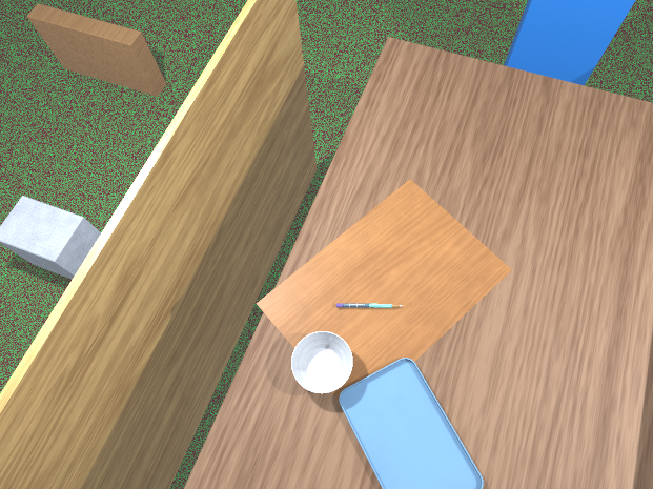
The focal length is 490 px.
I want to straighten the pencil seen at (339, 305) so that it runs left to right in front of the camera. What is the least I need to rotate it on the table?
1°
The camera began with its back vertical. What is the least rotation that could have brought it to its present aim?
65°
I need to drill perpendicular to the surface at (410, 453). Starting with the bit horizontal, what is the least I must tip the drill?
90°
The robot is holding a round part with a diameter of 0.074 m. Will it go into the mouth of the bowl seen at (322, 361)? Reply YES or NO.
YES
